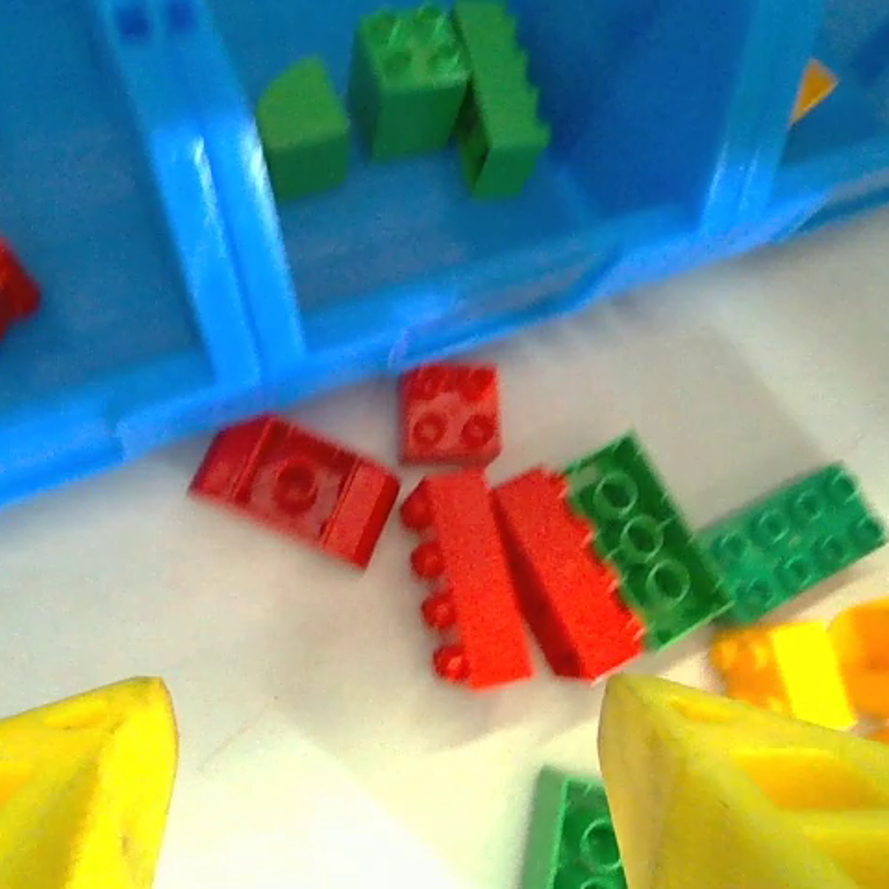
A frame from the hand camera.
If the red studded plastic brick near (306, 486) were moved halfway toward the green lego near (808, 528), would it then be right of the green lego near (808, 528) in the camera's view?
no
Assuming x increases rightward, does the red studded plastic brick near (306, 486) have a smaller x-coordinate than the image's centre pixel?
yes
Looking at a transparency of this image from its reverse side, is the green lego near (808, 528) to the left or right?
left
